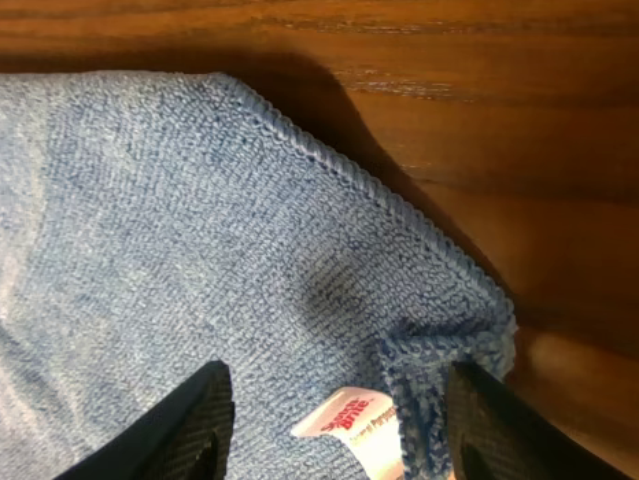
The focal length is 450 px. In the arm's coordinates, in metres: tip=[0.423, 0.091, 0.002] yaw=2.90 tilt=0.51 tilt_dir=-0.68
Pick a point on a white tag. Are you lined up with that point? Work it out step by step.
White tag: at (355, 416)
Going straight down, the gripper lands at: (352, 373)
Offset right in the picture: about 0.002 m
Offset up in the picture: about -0.011 m
Picture right, in the arm's axes = (cos(yaw), sin(yaw)) = (cos(2.90), sin(2.90)) = (-0.971, 0.239)
Picture up, in the arm's axes = (-sin(yaw), cos(yaw)) = (-0.239, -0.971)
Move = offset right * picture right + offset up * picture up = 0.002 * (-0.971, 0.239) + (-0.011) * (-0.239, -0.971) = (0.001, 0.011) m
Target = tip + move = (0.423, 0.091) + (0.001, 0.011) = (0.424, 0.102) m
Length of the move = sqrt(0.001^2 + 0.011^2) = 0.011 m
Lined up (within 0.02 m)? 0.011 < 0.02, so yes
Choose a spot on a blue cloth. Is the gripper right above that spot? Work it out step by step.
Blue cloth: at (144, 237)
Going straight down, the gripper lands at: (352, 373)
Offset right in the picture: about -0.064 m
Offset up in the picture: about 0.025 m
Picture right, in the arm's axes = (cos(yaw), sin(yaw)) = (cos(2.90), sin(2.90)) = (-0.971, 0.239)
Picture up, in the arm's axes = (-sin(yaw), cos(yaw)) = (-0.239, -0.971)
Move = offset right * picture right + offset up * picture up = -0.064 * (-0.971, 0.239) + 0.025 * (-0.239, -0.971) = (0.056, -0.040) m
Target = tip + move = (0.423, 0.091) + (0.056, -0.040) = (0.479, 0.051) m
Length of the move = sqrt(0.056^2 + (-0.040)^2) = 0.069 m
Lined up (within 0.02 m)? 0.069 >= 0.02, so no
